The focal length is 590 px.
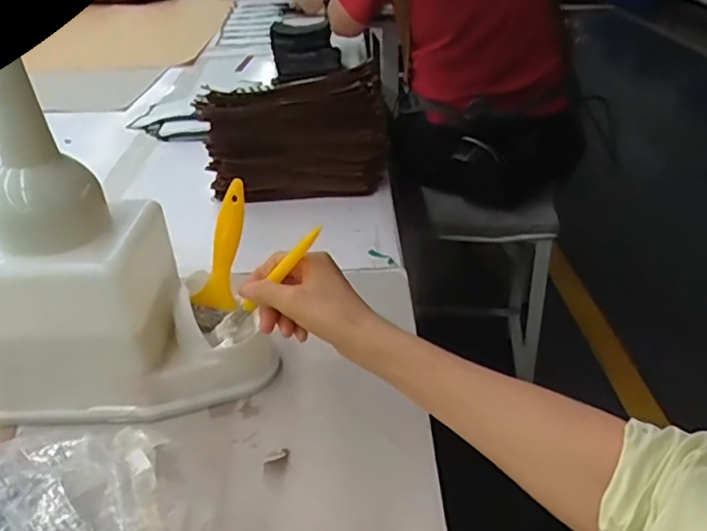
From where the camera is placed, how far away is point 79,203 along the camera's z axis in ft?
1.647

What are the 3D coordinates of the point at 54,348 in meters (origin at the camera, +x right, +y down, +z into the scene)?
(-0.252, 0.070, 0.498)

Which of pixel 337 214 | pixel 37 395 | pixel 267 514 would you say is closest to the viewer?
pixel 267 514

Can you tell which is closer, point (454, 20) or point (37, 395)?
point (37, 395)

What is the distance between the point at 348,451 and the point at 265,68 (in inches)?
52.62

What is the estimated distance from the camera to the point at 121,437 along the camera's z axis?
0.386 metres

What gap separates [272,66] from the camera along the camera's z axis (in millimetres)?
1603

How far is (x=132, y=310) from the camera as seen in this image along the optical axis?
497mm

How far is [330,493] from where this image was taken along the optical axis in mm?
468

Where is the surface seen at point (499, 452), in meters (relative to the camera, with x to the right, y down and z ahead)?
(0.100, 0.128, 0.404)

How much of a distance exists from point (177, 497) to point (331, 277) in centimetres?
22.0

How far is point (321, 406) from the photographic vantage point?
52.9 centimetres

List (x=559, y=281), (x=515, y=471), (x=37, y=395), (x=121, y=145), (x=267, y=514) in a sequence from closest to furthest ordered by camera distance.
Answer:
1. (x=515, y=471)
2. (x=267, y=514)
3. (x=37, y=395)
4. (x=121, y=145)
5. (x=559, y=281)

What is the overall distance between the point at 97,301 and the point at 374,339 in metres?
0.230

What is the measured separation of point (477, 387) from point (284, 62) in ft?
4.855

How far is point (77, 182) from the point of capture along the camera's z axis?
499 millimetres

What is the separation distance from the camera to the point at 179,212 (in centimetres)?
93.9

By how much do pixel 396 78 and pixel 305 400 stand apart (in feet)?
3.689

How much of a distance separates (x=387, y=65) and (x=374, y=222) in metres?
0.802

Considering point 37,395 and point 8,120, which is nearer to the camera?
point 8,120

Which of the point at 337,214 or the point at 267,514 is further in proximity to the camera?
the point at 337,214

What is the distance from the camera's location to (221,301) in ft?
1.888

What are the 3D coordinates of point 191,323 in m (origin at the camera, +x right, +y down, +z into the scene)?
(-0.144, 0.052, 0.524)
